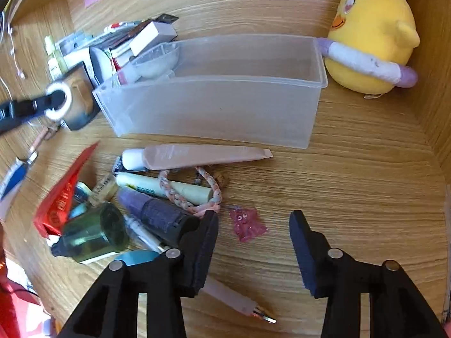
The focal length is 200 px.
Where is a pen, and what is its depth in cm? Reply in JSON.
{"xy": [239, 302], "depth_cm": 9.8}
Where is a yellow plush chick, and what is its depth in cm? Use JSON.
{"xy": [374, 20], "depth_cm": 14.6}
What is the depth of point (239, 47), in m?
0.255
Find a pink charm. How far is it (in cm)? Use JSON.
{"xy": [248, 227], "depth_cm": 14.1}
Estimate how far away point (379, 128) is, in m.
0.201
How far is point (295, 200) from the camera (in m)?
0.153
